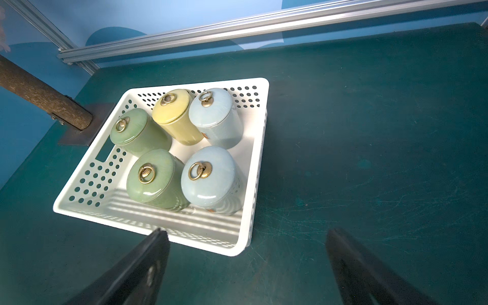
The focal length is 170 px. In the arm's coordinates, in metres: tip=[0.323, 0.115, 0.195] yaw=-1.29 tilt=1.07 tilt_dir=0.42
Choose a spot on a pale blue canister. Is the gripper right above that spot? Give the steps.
Pale blue canister: at (212, 176)
Going straight down, the gripper lands at: (276, 258)
Gap right in the picture ≈ -0.068 m
Gap up in the picture ≈ 0.084 m
Picture right, in the arm's axes = (cos(yaw), sin(yaw)) = (cos(-1.29), sin(-1.29)) = (0.277, -0.961)
Picture up, in the arm's axes = (-sin(yaw), cos(yaw)) = (0.961, 0.277)
Move = gap right × picture right + gap up × picture up = -0.068 × (0.277, -0.961) + 0.084 × (0.961, 0.277) = (0.062, 0.089) m
Goal = tip + move = (0.323, 0.115) + (0.062, 0.089) = (0.385, 0.204) m
Distance to move = √(0.062² + 0.089²) = 0.108 m
Lined up (within 0.02 m)? 0.108 ≥ 0.02, so no
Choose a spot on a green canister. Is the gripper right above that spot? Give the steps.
Green canister: at (155, 173)
Going straight down, the gripper lands at: (276, 258)
Gap right in the picture ≈ -0.162 m
Gap up in the picture ≈ 0.097 m
Picture right, in the arm's axes = (cos(yaw), sin(yaw)) = (cos(-1.29), sin(-1.29)) = (0.277, -0.961)
Picture up, in the arm's axes = (-sin(yaw), cos(yaw)) = (0.961, 0.277)
Move = gap right × picture right + gap up × picture up = -0.162 × (0.277, -0.961) + 0.097 × (0.961, 0.277) = (0.048, 0.183) m
Goal = tip + move = (0.323, 0.115) + (0.048, 0.183) = (0.371, 0.298) m
Distance to move = √(0.048² + 0.183²) = 0.189 m
Lined up (within 0.02 m)? 0.189 ≥ 0.02, so no
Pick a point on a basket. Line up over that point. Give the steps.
Basket: at (92, 198)
Going straight down, the gripper lands at: (276, 258)
Gap right in the picture ≈ -0.340 m
Gap up in the picture ≈ 0.089 m
Picture right, in the arm's axes = (cos(yaw), sin(yaw)) = (cos(-1.29), sin(-1.29)) = (0.277, -0.961)
Picture up, in the arm's axes = (-sin(yaw), cos(yaw)) = (0.961, 0.277)
Move = gap right × picture right + gap up × picture up = -0.340 × (0.277, -0.961) + 0.089 × (0.961, 0.277) = (-0.009, 0.351) m
Goal = tip + move = (0.323, 0.115) + (-0.009, 0.351) = (0.314, 0.466) m
Distance to move = √((-0.009)² + 0.351²) = 0.351 m
Lined up to begin with (within 0.02 m)? 0.351 ≥ 0.02, so no
